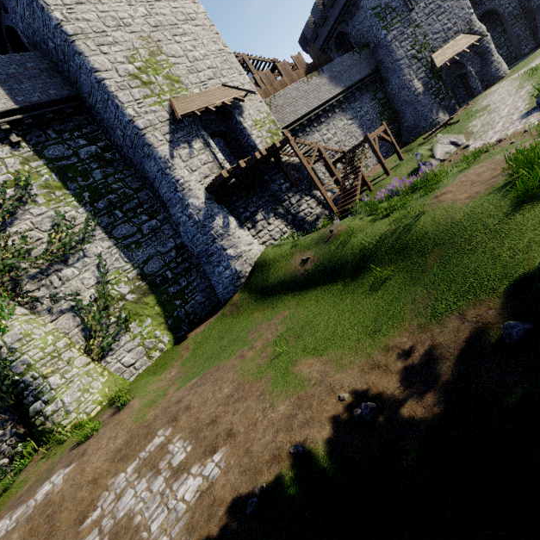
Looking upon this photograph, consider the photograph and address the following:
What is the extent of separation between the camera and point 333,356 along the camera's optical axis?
6.56 m

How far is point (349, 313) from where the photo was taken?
25.6 feet

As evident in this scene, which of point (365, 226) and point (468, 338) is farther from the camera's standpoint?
point (365, 226)

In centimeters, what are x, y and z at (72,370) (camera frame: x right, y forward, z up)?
(-860, 1207, -439)

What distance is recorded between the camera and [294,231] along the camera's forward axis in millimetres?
18269

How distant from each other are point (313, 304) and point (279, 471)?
5.88 metres

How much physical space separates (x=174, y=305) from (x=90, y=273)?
4.48 metres

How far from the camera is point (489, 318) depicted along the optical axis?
13.3 ft

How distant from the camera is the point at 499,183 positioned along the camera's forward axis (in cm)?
661

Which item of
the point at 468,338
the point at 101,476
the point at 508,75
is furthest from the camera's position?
the point at 508,75

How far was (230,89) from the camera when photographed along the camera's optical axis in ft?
57.3

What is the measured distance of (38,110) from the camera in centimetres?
1392

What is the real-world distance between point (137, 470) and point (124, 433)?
2.33m

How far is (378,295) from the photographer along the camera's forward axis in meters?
7.44

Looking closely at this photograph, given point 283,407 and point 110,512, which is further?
point 110,512

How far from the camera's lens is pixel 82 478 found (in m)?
7.83

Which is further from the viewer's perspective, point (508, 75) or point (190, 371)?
point (508, 75)

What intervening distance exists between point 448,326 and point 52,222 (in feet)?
54.8

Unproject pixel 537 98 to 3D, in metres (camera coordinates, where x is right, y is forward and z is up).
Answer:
(12.68, 12.97, 8.12)

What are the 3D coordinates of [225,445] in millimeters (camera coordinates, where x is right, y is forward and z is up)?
(-959, 5914, -3762)

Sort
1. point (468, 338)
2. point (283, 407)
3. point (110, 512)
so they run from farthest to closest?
point (110, 512)
point (283, 407)
point (468, 338)

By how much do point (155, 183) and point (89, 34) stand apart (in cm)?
745

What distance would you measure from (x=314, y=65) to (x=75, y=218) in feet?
78.4
